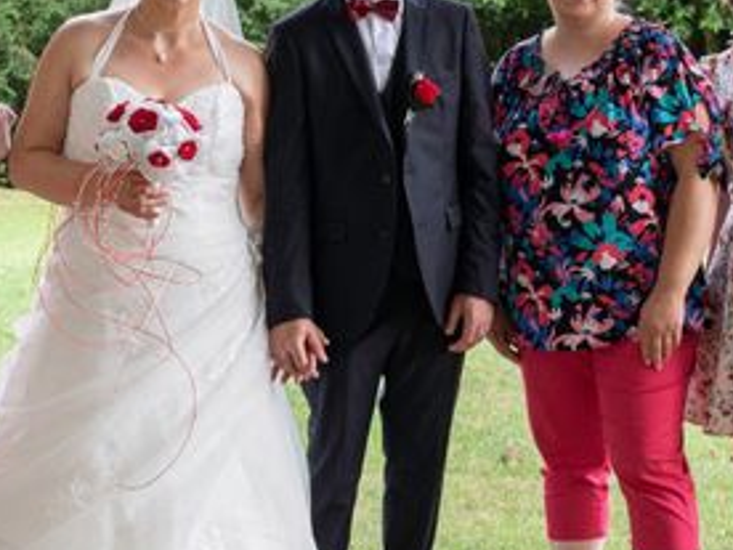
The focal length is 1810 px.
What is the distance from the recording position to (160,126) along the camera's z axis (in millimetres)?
3942

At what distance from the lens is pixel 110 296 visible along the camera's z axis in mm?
4106

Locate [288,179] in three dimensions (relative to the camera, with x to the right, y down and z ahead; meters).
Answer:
(-0.18, -0.22, 4.21)

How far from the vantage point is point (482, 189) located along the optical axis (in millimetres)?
4341

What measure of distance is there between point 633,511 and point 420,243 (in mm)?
865

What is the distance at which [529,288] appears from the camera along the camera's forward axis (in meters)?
4.44

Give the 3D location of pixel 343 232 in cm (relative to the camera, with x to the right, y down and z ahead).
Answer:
(-5, -10, 424)

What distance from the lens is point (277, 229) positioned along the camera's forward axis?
4.22 meters

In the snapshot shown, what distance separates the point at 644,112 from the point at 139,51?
1195mm

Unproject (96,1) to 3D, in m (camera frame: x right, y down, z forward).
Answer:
(-2.88, -2.92, 19.15)

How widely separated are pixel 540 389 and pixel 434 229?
58 centimetres

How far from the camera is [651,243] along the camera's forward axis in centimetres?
438

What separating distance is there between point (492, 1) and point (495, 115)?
1396 cm

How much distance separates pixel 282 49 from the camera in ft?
14.0

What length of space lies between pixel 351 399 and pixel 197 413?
15.9 inches

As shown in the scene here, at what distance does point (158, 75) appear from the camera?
13.6 feet

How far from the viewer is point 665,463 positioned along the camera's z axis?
442 cm

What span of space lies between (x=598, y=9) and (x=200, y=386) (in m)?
1.31
